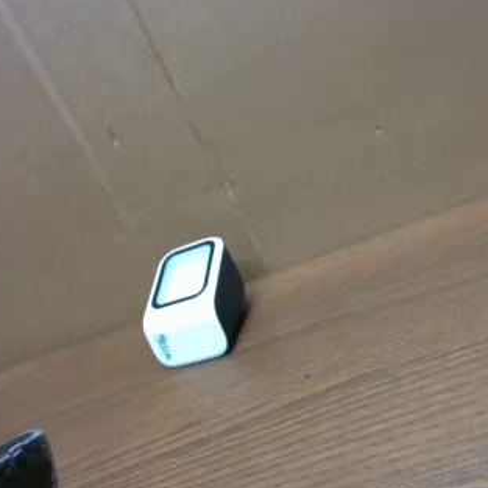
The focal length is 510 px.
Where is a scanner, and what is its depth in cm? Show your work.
Position in the image: (192, 301)
Endpoints: (144, 320), (243, 287)
Size in the image = √((243 - 144)² + (320 - 287)²) = 104 px
True size ≈ 11.5 cm
Distance from the camera = focal length · true size / size in the image = 510 · 11.5 / 104 = 56.4 cm
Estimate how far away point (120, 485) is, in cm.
41.5
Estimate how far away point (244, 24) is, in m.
0.537
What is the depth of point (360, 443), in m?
0.345
